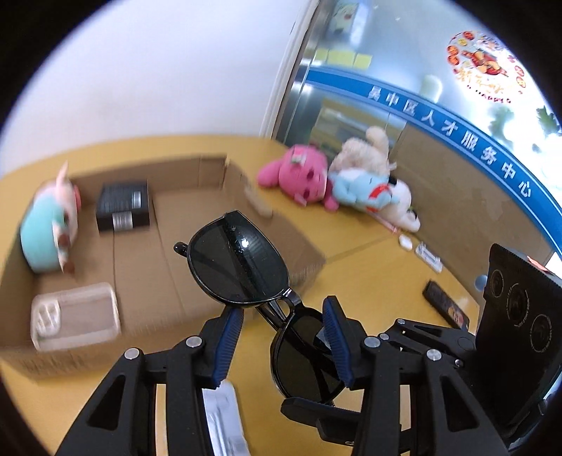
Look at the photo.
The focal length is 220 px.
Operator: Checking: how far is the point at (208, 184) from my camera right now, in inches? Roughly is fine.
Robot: 18 inches.
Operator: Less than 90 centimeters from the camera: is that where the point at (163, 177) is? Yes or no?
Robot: Yes.
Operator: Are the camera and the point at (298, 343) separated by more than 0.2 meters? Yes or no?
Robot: No.
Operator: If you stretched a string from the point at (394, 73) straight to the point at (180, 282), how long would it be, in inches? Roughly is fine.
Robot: My estimate is 35 inches.
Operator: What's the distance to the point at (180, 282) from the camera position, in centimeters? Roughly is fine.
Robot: Roughly 27 centimeters from the viewpoint.
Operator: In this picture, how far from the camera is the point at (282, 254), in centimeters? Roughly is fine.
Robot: It's 35 centimeters away.
